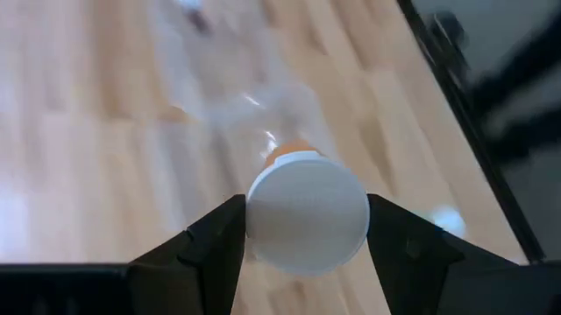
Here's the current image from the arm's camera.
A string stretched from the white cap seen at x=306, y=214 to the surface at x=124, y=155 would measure 0.386 m.
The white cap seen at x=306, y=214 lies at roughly 0.097 m from the camera.
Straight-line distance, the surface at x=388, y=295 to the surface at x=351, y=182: 0.036 m.
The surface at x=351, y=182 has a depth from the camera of 0.096 m.
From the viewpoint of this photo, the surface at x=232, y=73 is 0.427 m away.
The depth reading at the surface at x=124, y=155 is 0.404 m.
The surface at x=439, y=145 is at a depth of 0.389 m.
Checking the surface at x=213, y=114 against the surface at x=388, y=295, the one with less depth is the surface at x=388, y=295.
